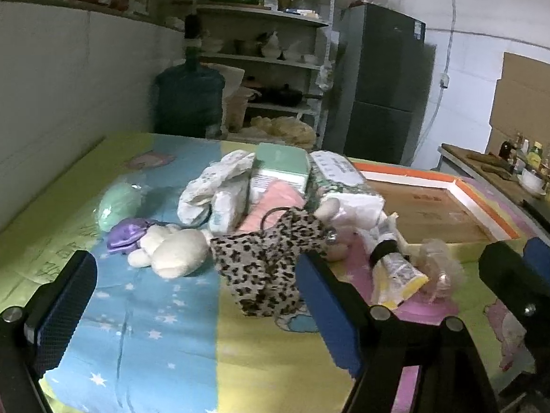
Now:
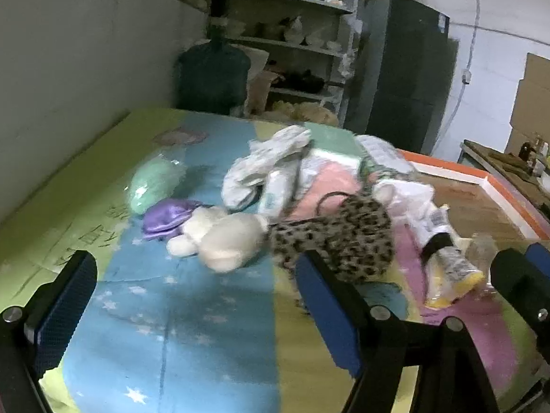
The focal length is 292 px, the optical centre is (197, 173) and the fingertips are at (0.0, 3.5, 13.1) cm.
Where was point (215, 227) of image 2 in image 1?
[164, 242]
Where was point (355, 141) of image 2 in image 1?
[307, 158]
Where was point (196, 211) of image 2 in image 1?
[150, 228]
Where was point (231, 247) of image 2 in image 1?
[176, 259]
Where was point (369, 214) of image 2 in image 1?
[305, 226]
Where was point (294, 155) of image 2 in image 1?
[239, 176]
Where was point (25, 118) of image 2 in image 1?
[7, 148]
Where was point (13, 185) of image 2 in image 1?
out of view
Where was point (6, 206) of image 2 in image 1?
out of view
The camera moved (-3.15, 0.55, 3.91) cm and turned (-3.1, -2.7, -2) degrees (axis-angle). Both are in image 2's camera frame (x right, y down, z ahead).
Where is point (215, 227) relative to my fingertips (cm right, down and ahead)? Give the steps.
Same point in image 1: (164, 242)
Lens distortion: small
Corrected for the turn = (164, 242) rotated by (3.1, 2.7, 2) degrees = (176, 224)
Shift in x = 176 - 215 = -39 px
Pixels from centre = 176 - 197 = -21 px
Depth = (focal length * move right - pixels from centre * move ahead) / shift = (292 * (-3.15) - (-21) * 3.91) / (-39) = (-919.8 - (-82.11)) / (-39) = -837.69 / (-39) = 21.5 cm
Right of the camera = (x - centre x) * depth / focal length = (215 - 197) * 21.5 / 292 = 1.3 cm
Down from the camera = (y - centre y) * depth / focal length = (227 - 173) * 21.5 / 292 = 4.0 cm
Offset = (right, down, depth) - fingertips = (1.3, 4.0, 21.5) - (0.0, 3.5, 13.1) = (1.3, 0.5, 8.4) cm
Is that point where the fingertips would close? no
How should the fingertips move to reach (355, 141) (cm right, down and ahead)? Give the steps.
Same point in image 1: (307, 158)
Lens distortion: too large to triangulate
Depth by eye: about 30.8 cm
Right of the camera: about 18.7 cm
Down from the camera: about -3.8 cm
Offset = (right, down, depth) - fingertips = (18.7, -3.8, 30.8) - (0.0, 3.5, 13.1) = (18.7, -7.3, 17.7) cm
Is that point where the fingertips would close? no
